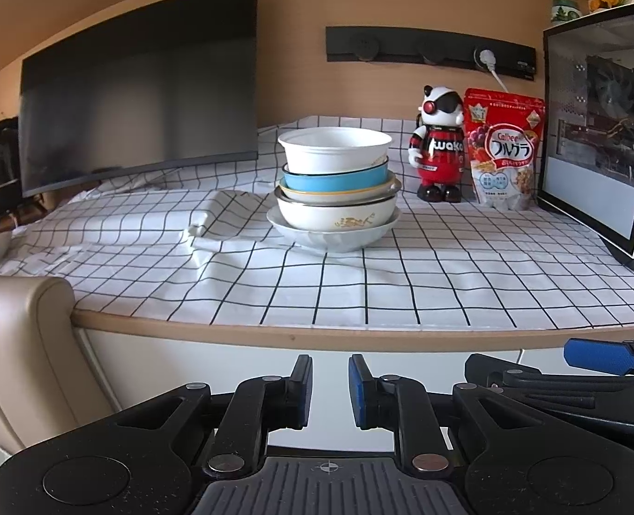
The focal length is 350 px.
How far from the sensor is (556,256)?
42.1cm

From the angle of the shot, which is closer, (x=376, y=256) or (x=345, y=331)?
(x=345, y=331)

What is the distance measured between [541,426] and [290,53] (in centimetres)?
82.7

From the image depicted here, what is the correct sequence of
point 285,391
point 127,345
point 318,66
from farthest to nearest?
point 318,66 → point 127,345 → point 285,391

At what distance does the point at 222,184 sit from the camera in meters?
0.77

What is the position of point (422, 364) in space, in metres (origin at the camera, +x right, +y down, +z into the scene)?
(0.094, 0.095, 0.291)

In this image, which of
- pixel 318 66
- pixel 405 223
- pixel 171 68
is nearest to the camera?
pixel 405 223

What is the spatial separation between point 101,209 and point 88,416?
43.8cm

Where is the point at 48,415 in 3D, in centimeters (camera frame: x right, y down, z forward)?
(-30.8, 17.2, 27.4)

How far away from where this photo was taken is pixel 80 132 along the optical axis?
2.218ft

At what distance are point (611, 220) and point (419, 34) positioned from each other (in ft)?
1.80

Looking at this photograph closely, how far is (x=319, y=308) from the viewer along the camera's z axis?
1.076 ft

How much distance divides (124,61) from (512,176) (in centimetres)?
89.9

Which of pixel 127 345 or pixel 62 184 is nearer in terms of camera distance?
pixel 127 345

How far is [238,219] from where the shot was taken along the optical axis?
0.58 metres

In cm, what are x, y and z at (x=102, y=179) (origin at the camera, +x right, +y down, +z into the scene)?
(-54.4, -20.4, 74.2)

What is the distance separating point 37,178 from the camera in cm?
71.1

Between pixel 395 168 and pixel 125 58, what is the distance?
69.1 centimetres

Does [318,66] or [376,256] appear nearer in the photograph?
[376,256]

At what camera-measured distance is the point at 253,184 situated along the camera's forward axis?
0.74 meters

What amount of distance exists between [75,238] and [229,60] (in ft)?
1.54

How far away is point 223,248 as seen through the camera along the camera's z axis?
1.501 feet

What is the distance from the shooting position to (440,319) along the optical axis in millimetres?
301
